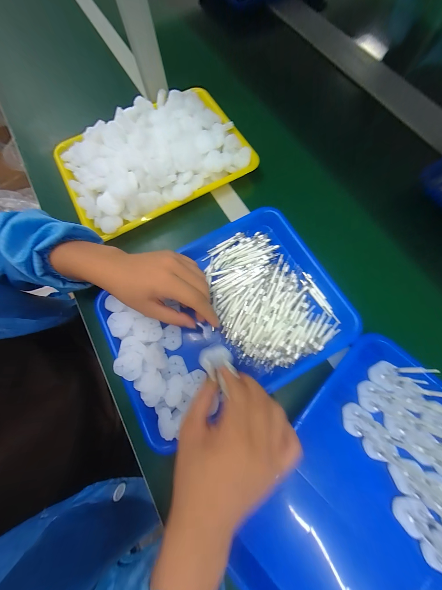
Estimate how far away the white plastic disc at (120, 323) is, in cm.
29.3
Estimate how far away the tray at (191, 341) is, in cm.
30.1
